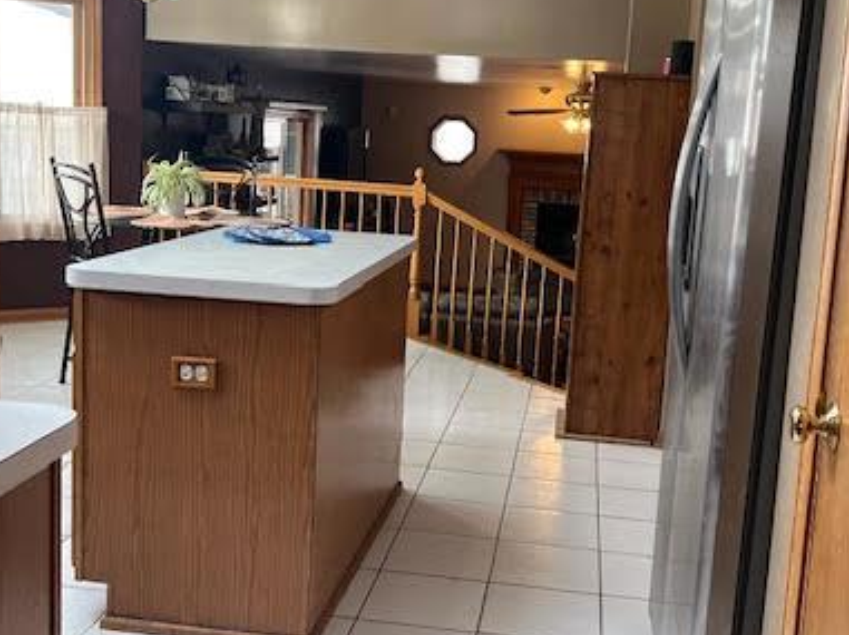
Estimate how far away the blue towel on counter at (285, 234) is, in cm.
316.0
